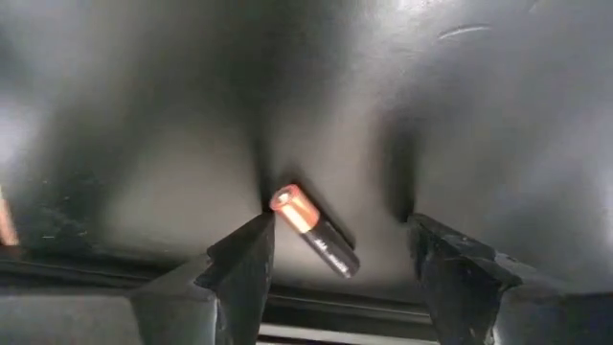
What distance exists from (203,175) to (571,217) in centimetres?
14.2

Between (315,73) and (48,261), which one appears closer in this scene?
(315,73)

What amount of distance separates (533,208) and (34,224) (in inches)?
7.47

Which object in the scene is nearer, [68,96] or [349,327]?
[68,96]

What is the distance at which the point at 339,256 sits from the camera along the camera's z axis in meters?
0.108

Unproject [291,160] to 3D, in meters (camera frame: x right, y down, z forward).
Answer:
(-0.005, -0.004, 0.102)

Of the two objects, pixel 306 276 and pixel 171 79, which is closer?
pixel 171 79

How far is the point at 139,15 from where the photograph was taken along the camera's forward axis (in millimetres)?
77

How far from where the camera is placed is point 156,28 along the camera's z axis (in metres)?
0.079

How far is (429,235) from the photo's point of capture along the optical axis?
86 millimetres

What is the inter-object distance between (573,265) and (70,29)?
0.676ft

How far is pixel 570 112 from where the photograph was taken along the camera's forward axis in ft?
0.312

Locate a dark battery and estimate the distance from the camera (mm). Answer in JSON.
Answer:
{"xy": [316, 235], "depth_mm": 103}

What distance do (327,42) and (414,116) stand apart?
0.035 m

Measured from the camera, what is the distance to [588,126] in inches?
3.87

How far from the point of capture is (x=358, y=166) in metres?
0.105

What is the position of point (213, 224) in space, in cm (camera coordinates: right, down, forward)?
(-3.6, 1.9, 11.8)

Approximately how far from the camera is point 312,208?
0.339ft
